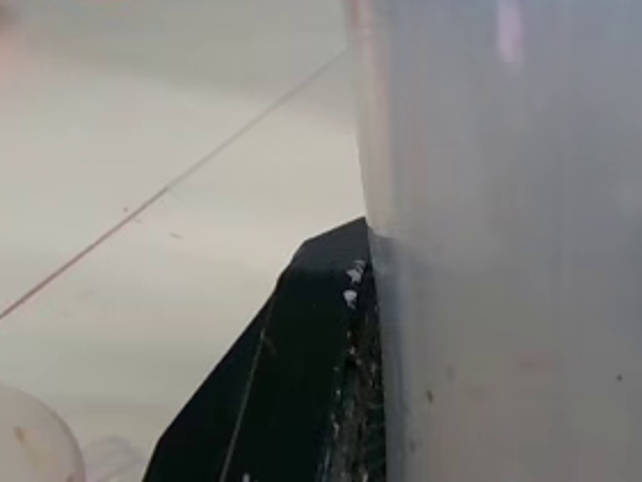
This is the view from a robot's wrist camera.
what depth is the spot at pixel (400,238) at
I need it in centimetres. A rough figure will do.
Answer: 8 centimetres
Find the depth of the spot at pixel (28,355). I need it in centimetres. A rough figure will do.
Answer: 35 centimetres
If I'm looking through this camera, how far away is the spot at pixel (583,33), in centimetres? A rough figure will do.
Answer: 6 centimetres
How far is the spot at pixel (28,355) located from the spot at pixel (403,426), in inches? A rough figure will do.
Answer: 12 inches
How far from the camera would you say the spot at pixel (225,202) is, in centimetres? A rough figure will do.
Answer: 44 centimetres
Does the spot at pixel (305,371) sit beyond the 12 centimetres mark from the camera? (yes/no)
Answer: no
